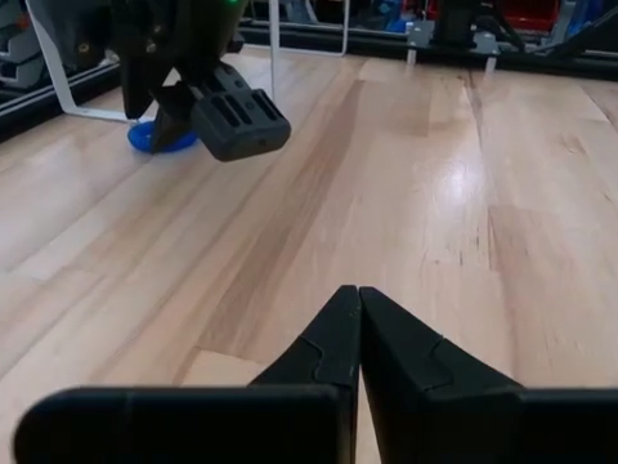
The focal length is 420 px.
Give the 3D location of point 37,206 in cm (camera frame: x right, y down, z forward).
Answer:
(-17.6, -1.6, 27.5)

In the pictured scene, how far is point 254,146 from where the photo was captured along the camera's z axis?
238 millimetres

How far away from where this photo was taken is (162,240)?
0.248m

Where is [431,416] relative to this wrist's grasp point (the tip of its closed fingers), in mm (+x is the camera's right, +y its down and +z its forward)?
(3, 4, -55)

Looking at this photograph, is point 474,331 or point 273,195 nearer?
point 474,331

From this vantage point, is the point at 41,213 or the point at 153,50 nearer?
the point at 153,50

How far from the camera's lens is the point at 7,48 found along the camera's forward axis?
2.293 metres

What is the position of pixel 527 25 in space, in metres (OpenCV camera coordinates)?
(1.700, -1.608, 3.181)

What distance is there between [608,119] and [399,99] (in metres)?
0.219

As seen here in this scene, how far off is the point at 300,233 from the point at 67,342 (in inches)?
5.21

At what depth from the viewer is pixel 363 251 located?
0.243 m

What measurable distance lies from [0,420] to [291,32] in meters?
0.603

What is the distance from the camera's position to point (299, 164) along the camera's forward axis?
32.9cm

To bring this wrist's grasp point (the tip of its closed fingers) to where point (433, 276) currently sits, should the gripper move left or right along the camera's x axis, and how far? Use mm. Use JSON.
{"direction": "right", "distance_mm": 55}

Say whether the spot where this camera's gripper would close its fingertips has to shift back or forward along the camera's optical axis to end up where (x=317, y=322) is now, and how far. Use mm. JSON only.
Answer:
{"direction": "back", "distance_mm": 26}

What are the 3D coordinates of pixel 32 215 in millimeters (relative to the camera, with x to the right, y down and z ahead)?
(-174, -10, 267)

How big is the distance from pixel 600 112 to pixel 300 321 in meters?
0.437

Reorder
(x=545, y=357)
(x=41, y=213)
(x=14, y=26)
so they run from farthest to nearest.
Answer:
1. (x=14, y=26)
2. (x=41, y=213)
3. (x=545, y=357)

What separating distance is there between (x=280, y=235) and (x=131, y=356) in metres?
0.107

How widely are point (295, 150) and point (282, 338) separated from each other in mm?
198

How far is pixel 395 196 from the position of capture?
294mm

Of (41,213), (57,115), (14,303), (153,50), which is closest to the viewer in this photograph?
(14,303)

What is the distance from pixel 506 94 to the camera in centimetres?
48.1

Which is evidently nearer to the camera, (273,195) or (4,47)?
(273,195)

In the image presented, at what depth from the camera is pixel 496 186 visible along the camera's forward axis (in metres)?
0.309

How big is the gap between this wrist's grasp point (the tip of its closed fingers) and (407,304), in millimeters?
107

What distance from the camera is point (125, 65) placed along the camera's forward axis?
0.279 metres
